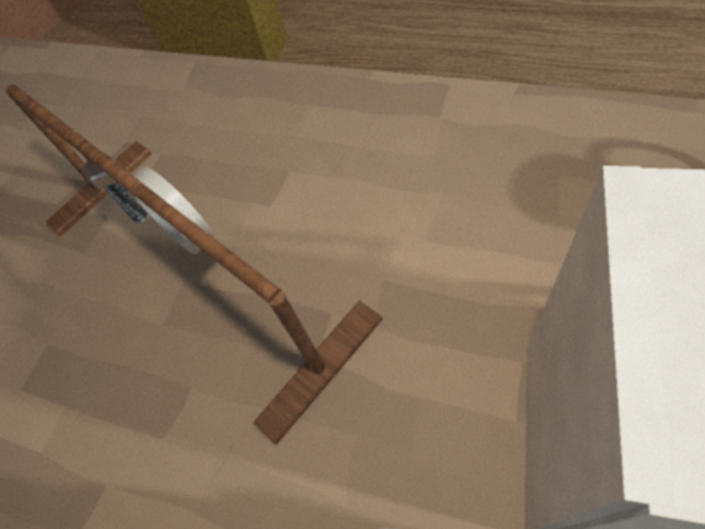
The nearer to the camera, of the surface at column 246, row 395 and the surface at column 593, row 441, is the surface at column 593, row 441.
Between the surface at column 662, row 372 and the surface at column 135, row 302, the more distant from the lens is the surface at column 135, row 302.
The bolt @ column 115, row 191 is at a depth of 21.9 in.
